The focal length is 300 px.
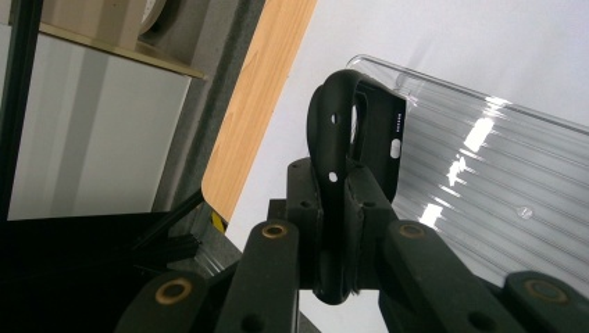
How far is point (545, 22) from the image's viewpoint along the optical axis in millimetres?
196

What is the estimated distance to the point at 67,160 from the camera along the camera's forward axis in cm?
113.0

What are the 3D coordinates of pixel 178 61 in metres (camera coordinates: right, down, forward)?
(-0.568, -0.508, 1.457)

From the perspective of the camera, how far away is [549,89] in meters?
0.194

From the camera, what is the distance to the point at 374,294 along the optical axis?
26.0 cm

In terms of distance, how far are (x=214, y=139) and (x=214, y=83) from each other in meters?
0.254

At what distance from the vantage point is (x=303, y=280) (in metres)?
0.082

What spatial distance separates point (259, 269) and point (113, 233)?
129.1 centimetres

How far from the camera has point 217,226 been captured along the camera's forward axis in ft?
4.402

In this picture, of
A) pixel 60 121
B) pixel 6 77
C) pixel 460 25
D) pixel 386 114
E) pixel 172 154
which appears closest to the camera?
pixel 386 114

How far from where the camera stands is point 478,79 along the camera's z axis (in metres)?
0.218

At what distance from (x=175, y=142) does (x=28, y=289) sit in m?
0.757

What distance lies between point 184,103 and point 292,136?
120.4 cm

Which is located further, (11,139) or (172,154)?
(172,154)

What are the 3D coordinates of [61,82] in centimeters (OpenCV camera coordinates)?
(-78.9, -28.3, 100.8)

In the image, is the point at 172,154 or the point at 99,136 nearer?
the point at 99,136

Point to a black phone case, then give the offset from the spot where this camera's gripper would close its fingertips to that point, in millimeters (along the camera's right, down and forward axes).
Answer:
(361, 132), offset (28, -27, 58)

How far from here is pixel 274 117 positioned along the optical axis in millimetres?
333
